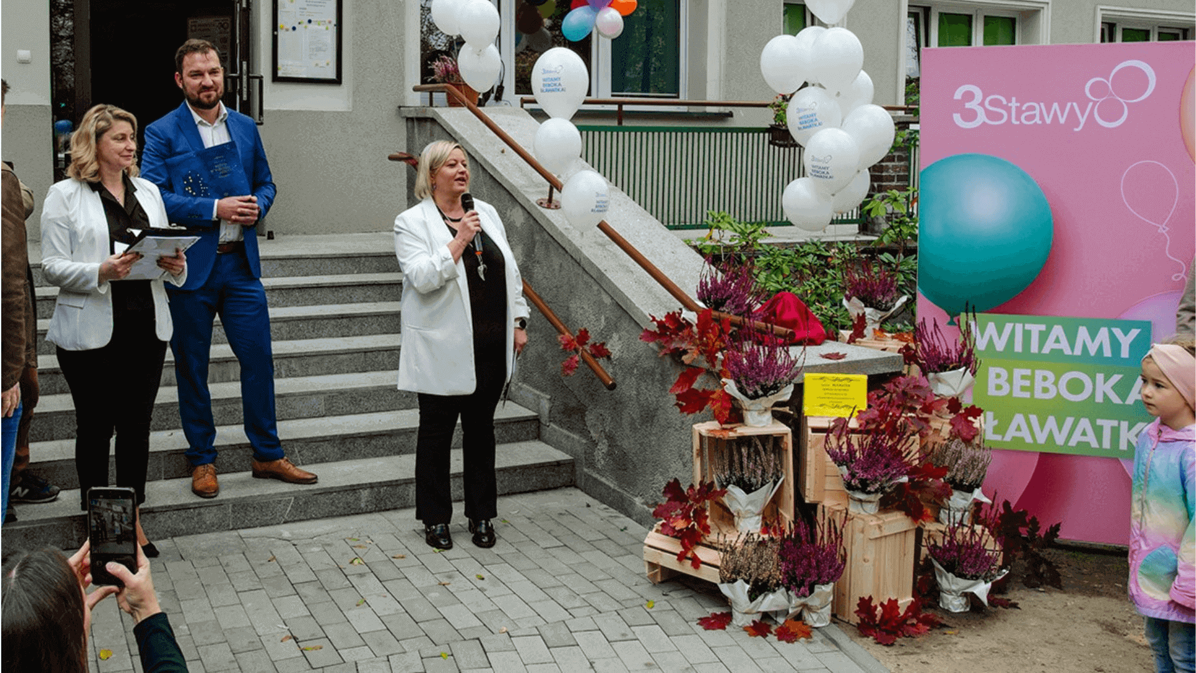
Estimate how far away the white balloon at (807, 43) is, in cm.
603.9
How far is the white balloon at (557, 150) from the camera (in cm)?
589.1
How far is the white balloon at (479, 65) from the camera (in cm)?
689.5
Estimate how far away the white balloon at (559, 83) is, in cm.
593.0
